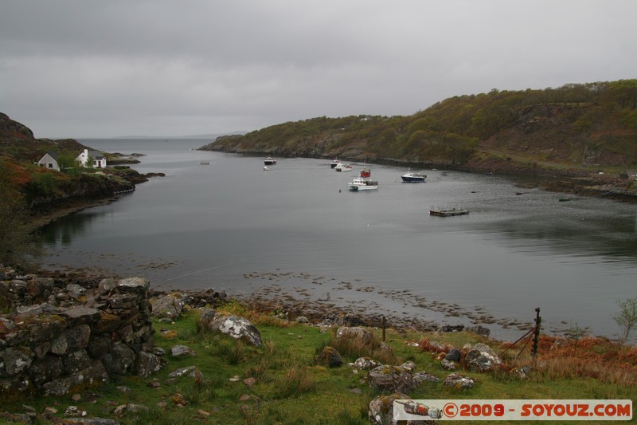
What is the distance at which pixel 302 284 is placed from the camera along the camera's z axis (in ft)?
126

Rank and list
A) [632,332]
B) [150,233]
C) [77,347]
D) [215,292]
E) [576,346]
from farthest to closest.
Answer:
[150,233] > [215,292] > [632,332] > [576,346] > [77,347]

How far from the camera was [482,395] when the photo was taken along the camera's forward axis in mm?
13141

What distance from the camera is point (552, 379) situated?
14.8m

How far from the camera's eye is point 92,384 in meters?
11.7

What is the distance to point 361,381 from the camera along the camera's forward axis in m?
13.8

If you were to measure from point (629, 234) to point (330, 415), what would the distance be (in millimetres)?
55425

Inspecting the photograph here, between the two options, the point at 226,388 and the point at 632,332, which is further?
the point at 632,332

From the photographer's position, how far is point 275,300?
1361 inches

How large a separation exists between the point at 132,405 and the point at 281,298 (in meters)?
24.2

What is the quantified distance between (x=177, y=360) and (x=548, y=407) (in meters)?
10.4

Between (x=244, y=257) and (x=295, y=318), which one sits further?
(x=244, y=257)

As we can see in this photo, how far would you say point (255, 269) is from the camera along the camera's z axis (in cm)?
4300

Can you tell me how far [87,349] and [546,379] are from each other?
43.3ft

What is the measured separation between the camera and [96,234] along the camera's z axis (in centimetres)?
5684

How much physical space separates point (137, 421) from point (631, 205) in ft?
280

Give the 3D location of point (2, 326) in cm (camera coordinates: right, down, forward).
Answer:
(-717, 258, 1091)

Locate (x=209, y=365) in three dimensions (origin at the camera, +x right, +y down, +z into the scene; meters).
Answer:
(-3.22, 4.52, 14.21)

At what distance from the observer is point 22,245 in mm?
37156

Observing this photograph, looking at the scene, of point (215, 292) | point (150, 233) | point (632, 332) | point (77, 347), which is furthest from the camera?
point (150, 233)

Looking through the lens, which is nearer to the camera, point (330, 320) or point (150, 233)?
point (330, 320)

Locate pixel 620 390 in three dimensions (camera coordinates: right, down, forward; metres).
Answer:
(8.79, 5.17, 13.98)

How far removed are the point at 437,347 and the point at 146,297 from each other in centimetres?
1053
